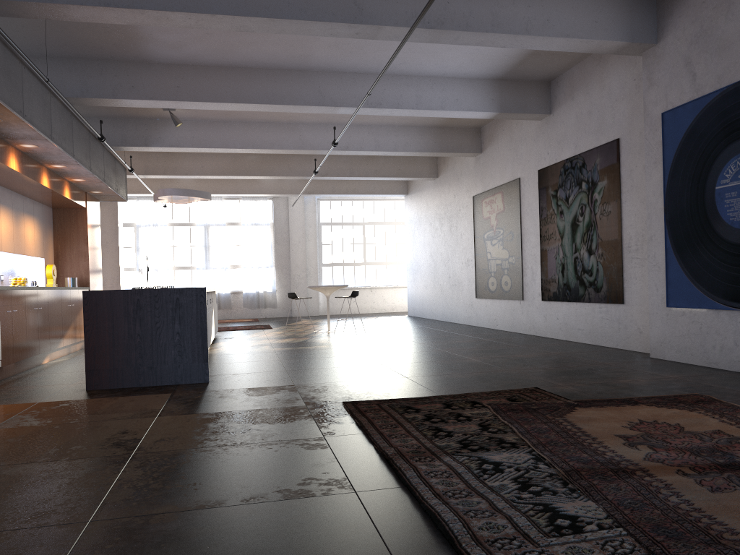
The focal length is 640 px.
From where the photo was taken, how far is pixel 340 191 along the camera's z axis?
17.8 metres

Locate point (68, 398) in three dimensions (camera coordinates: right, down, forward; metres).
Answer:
(-2.94, 0.96, 5.72)

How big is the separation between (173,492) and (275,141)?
9.60m

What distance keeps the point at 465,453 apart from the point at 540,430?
672mm

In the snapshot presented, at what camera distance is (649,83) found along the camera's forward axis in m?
7.17

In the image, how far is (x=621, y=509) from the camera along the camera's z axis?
2.47 meters

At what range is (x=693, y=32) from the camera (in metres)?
6.46

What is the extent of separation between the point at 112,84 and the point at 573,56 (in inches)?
243

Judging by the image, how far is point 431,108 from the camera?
30.9ft

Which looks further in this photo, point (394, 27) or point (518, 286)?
point (518, 286)

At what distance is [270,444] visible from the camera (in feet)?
12.5

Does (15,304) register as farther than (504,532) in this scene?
Yes

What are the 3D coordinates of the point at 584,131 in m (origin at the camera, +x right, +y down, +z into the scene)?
(2.62, -2.25, 8.96)

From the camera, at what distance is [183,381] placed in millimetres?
6381

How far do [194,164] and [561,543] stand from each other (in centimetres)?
1349

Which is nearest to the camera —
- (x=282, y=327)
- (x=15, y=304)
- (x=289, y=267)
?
(x=15, y=304)

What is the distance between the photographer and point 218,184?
55.9 ft

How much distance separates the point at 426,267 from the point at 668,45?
1027 centimetres

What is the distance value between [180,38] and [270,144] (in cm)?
403

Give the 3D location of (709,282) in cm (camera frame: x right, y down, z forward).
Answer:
(309, -9, 634)

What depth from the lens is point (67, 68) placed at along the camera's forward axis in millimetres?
8238

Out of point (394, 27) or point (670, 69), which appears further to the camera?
point (670, 69)

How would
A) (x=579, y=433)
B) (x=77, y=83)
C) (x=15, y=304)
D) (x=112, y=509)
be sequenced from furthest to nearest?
(x=77, y=83)
(x=15, y=304)
(x=579, y=433)
(x=112, y=509)
